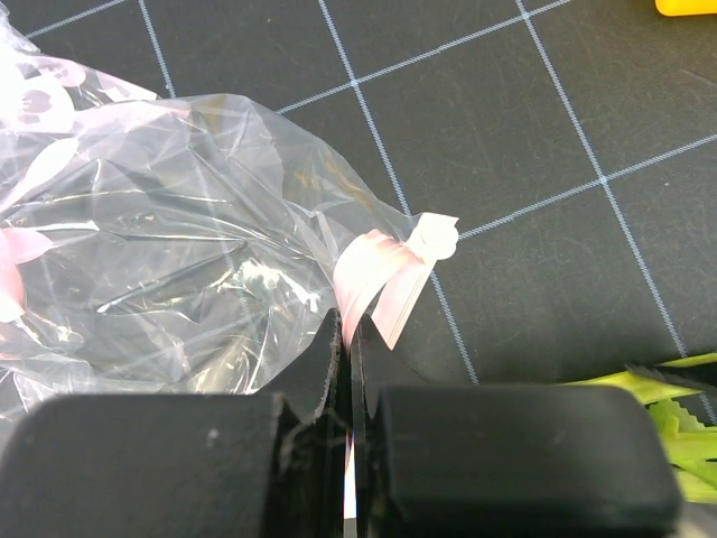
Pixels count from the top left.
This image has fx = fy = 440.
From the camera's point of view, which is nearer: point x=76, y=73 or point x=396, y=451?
point x=396, y=451
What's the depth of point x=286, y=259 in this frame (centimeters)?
24
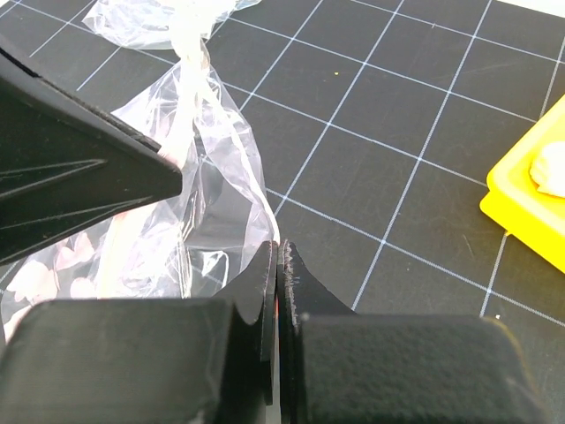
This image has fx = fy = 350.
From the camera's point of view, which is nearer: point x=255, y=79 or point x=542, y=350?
point x=542, y=350
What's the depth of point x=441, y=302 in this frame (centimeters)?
31
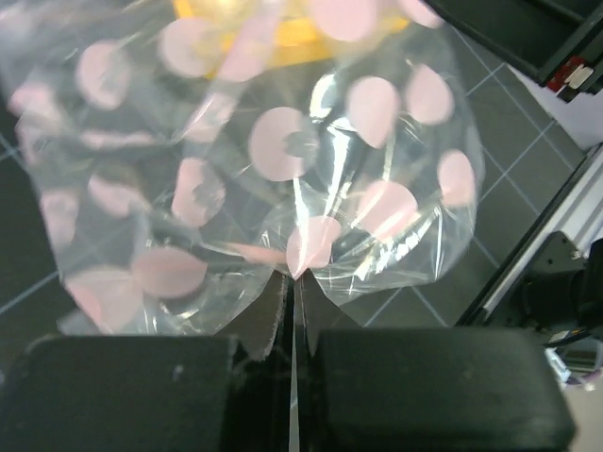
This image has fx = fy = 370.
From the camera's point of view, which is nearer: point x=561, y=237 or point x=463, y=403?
point x=463, y=403
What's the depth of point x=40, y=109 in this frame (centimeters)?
32
